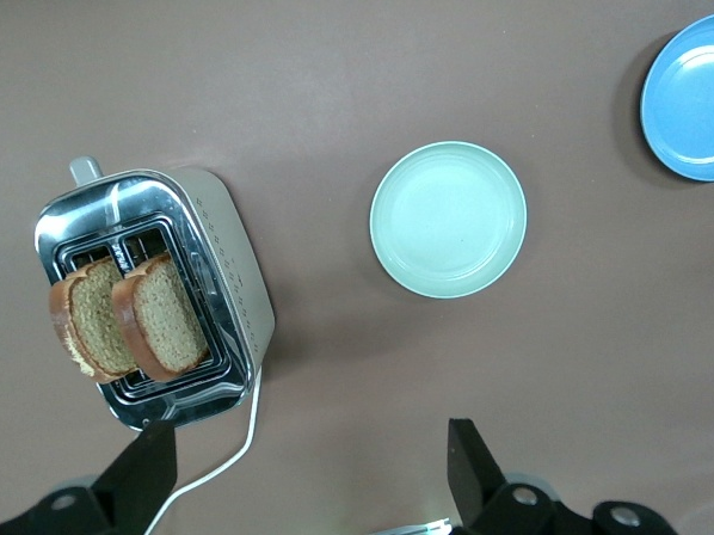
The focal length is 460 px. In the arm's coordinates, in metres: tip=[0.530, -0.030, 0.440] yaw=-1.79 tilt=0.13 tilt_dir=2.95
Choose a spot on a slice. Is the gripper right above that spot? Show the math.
Slice: at (157, 320)
Where the gripper would land: (333, 227)
Error right in the image ≈ -0.152 m
Error up in the image ≈ -0.044 m
Image right, in the arm's axes = (cos(yaw), sin(yaw)) = (cos(-1.79), sin(-1.79)) = (-0.217, -0.976)
Image up, in the arm's axes = (-sin(yaw), cos(yaw)) = (0.976, -0.217)
Move = error right × image right + error up × image up = -0.152 × (-0.217, -0.976) + (-0.044) × (0.976, -0.217) = (-0.010, 0.158) m
Target = tip + move = (0.530, -0.030) + (-0.010, 0.158) = (0.520, 0.128) m
Distance to move = √((-0.010)² + 0.158²) = 0.158 m
Lined up (within 0.02 m)? 0.158 ≥ 0.02, so no
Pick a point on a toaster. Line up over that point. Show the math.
Toaster: at (130, 217)
Where the gripper would land: (333, 227)
Error right in the image ≈ -0.177 m
Error up in the image ≈ 0.042 m
Image right, in the arm's axes = (cos(yaw), sin(yaw)) = (cos(-1.79), sin(-1.79)) = (-0.217, -0.976)
Image up, in the arm's axes = (-sin(yaw), cos(yaw)) = (0.976, -0.217)
Move = error right × image right + error up × image up = -0.177 × (-0.217, -0.976) + 0.042 × (0.976, -0.217) = (0.079, 0.164) m
Target = tip + move = (0.530, -0.030) + (0.079, 0.164) = (0.609, 0.134) m
Distance to move = √(0.079² + 0.164²) = 0.182 m
Lined up to begin with (within 0.02 m)? 0.182 ≥ 0.02, so no
